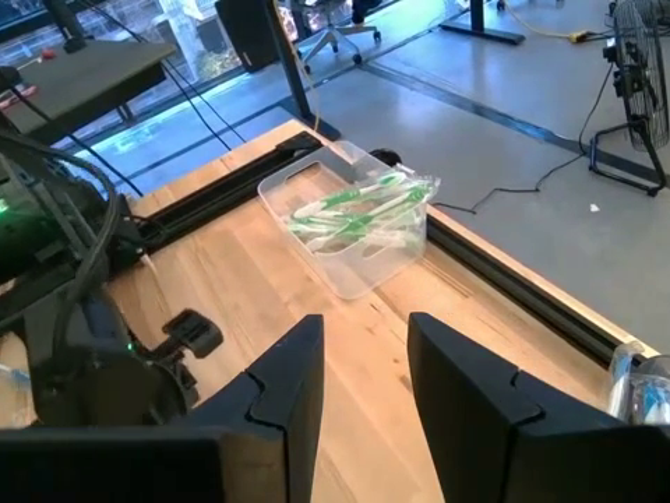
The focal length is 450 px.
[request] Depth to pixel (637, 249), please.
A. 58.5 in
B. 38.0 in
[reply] A
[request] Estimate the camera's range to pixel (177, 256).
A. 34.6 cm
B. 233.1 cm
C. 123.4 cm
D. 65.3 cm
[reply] D
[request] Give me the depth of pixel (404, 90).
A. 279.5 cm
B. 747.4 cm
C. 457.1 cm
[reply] A
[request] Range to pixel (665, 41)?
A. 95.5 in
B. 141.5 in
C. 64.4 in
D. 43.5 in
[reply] A
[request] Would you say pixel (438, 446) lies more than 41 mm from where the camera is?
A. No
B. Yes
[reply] B
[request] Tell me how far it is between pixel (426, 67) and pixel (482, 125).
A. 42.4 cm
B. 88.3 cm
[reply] B
